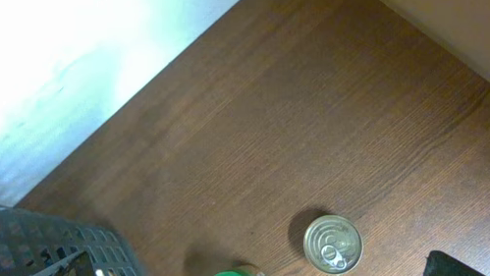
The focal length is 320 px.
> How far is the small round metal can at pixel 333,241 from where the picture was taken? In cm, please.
41.7 cm
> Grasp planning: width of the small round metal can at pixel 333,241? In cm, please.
7.4 cm
